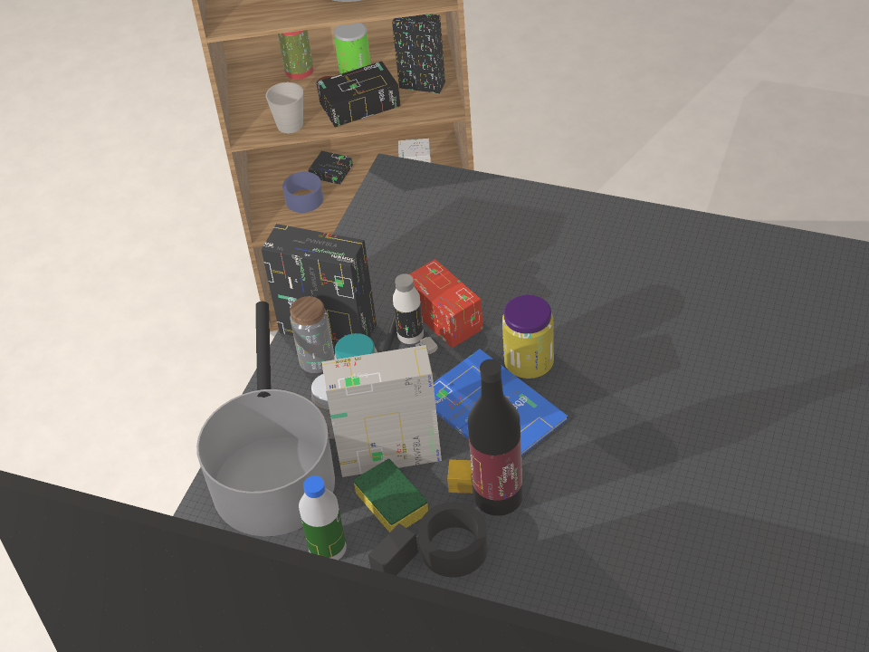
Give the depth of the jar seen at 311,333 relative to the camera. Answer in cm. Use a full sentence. The range from the camera to the jar seen at 311,333 is 234 centimetres.
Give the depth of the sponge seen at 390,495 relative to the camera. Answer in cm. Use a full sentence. The range from the camera to the sponge seen at 390,495 is 219 centimetres.
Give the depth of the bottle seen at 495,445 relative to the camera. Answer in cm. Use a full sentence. The range from the camera to the bottle seen at 495,445 is 207 centimetres.
